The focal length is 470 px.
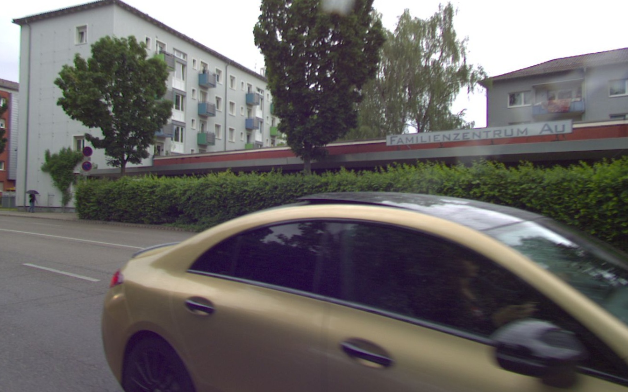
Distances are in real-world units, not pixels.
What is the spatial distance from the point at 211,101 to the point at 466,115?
23.5 meters

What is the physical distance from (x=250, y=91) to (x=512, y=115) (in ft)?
89.5

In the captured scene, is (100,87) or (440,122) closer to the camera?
(100,87)

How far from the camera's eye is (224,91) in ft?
155

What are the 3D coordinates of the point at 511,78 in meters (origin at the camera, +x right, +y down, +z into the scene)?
(17.96, -10.51, 44.09)

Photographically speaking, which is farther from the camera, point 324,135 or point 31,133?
point 31,133

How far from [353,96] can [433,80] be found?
23.4 m

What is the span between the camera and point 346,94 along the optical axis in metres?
17.4

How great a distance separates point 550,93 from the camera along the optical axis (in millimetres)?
44285

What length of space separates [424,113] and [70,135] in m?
27.9

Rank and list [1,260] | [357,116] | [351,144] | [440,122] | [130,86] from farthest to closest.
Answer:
[440,122], [130,86], [351,144], [357,116], [1,260]

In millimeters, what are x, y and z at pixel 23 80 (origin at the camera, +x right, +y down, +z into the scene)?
(-23806, -9244, 36001)

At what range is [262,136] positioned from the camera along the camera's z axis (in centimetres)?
5592

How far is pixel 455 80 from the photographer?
140 feet

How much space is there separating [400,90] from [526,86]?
40.1 feet

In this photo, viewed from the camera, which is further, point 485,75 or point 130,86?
point 485,75

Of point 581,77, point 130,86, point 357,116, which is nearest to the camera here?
point 357,116

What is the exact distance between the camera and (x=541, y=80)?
1705 inches

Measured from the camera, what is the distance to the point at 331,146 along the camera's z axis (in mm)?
21895

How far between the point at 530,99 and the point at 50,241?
42246 millimetres

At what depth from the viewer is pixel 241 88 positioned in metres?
51.2

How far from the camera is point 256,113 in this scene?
54624mm

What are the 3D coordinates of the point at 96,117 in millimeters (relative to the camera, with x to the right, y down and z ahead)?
(-11563, -4062, 23782)
